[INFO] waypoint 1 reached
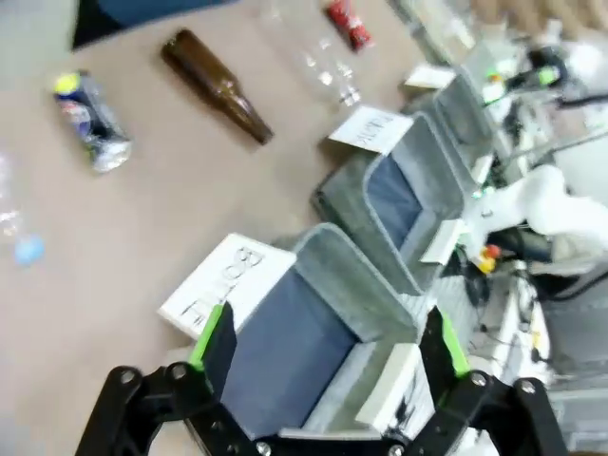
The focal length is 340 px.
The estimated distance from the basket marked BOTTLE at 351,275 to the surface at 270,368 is 164 millimeters.
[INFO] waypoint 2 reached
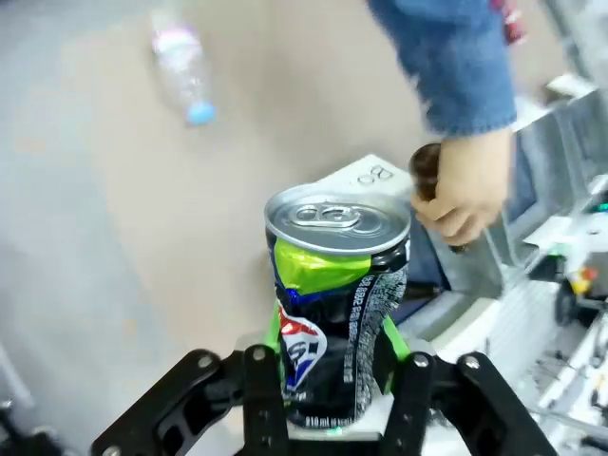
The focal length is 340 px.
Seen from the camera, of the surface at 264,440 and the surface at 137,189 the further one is the surface at 137,189.
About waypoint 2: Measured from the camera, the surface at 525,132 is 597 millimeters away.
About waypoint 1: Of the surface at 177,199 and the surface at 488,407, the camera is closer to the surface at 488,407.
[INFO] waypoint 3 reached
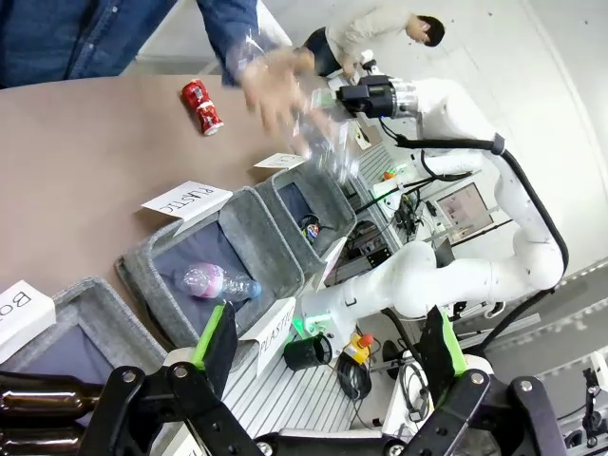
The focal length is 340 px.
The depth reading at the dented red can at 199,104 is 711 millimeters.
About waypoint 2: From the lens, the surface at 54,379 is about 348 millimeters away.
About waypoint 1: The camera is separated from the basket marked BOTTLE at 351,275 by 455 millimeters.
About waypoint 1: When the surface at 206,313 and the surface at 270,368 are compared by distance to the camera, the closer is the surface at 206,313.
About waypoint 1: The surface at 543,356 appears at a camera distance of 1214 millimeters.
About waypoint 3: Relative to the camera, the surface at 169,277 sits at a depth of 529 millimeters.
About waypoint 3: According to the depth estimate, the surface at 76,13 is 396 millimeters from the camera.
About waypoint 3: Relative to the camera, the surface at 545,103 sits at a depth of 2675 millimeters.
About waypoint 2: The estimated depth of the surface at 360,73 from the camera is 489 millimeters.
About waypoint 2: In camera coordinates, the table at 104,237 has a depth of 377 millimeters.
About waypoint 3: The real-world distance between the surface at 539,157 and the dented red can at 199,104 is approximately 3466 millimeters.
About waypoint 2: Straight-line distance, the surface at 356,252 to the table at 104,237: 379 millimeters.
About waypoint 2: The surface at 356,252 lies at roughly 103 millimeters from the camera.
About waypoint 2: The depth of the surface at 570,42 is 1264 millimeters.
